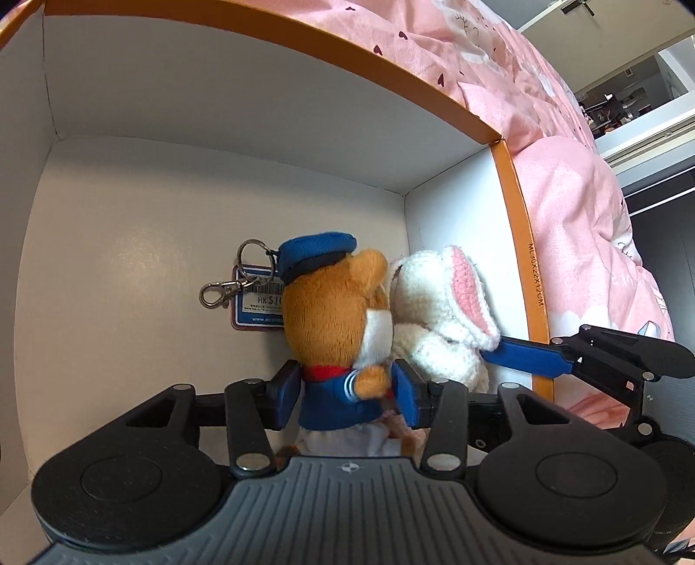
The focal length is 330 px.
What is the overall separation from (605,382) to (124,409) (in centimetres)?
25.8

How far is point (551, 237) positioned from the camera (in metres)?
0.284

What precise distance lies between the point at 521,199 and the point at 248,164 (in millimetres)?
190

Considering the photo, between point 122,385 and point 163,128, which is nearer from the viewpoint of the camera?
point 122,385

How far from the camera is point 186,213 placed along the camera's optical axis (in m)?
0.178

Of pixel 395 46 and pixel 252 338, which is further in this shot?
pixel 395 46

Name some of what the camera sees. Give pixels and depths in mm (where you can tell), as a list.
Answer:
- doorway (630, 87)
- brown bear plush (334, 313): 139 mm
- rabbit (434, 313): 184 mm

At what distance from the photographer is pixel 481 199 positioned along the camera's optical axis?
219 mm

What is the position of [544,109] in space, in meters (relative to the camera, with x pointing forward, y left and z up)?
(0.646, -0.520, 0.481)

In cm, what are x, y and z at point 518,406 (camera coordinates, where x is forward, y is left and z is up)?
(7.8, -4.7, -3.2)

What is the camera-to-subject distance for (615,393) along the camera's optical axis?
0.119m

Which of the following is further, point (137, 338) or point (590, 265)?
point (590, 265)

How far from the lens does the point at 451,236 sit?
0.243 meters

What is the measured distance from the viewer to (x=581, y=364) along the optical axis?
5.54 inches

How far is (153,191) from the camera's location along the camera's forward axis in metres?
0.167

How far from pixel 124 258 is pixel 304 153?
14.0 centimetres

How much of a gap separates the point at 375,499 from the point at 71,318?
175mm

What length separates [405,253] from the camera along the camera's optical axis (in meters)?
0.276
